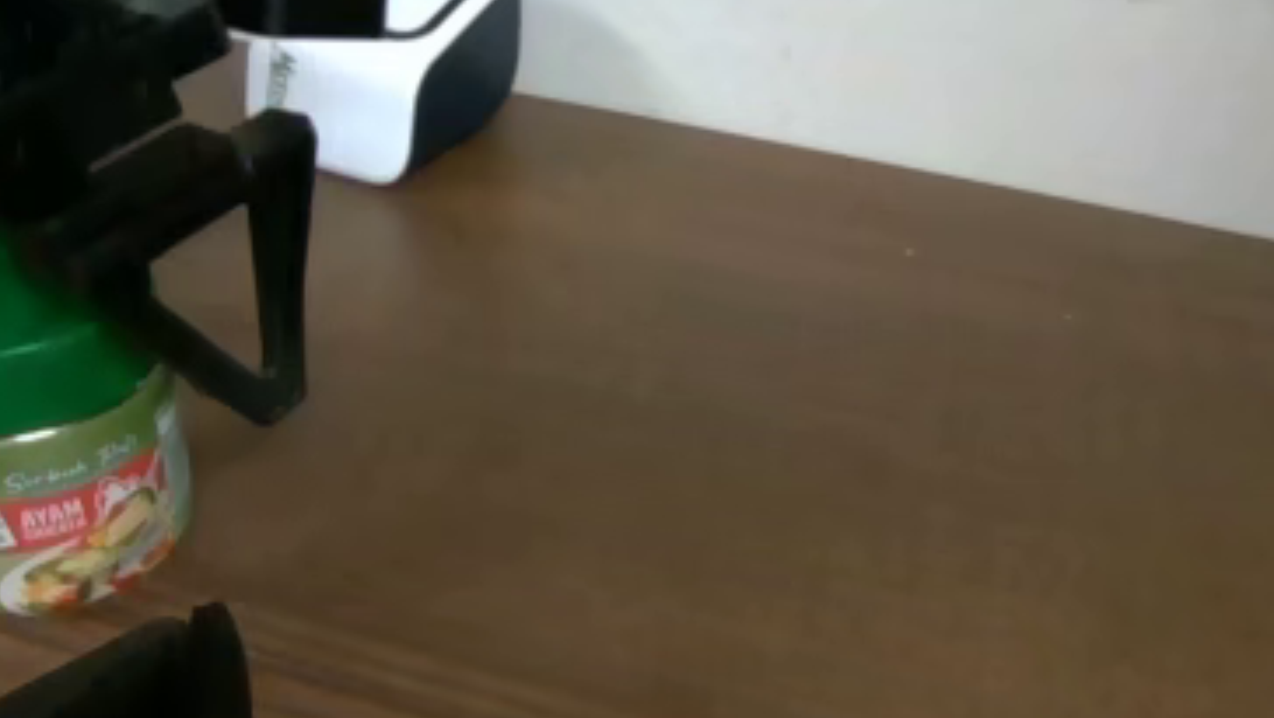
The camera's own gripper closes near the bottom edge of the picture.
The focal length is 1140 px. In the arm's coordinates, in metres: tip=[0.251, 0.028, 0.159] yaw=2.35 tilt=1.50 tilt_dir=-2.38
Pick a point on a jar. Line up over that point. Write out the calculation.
Jar: pixel (12, 429)
Where the gripper would land: below the picture
Gap right in the picture ≈ -0.168 m
Gap up in the picture ≈ 0.146 m
Picture right, in the arm's axes = (cos(yaw), sin(yaw)) = (cos(2.35), sin(2.35)) = (-0.703, 0.711)
Picture up, in the arm's axes = (-sin(yaw), cos(yaw)) = (-0.711, -0.703)
Move = gap right × picture right + gap up × picture up = -0.168 × (-0.703, 0.711) + 0.146 × (-0.711, -0.703) = (0.014, -0.222) m
Goal = tip + move = (0.251, 0.028) + (0.014, -0.222) = (0.265, -0.194) m
Length of the move = √(0.014² + (-0.222)²) = 0.222 m
Lined up already (within 0.02 m)? 0.222 ≥ 0.02, so no
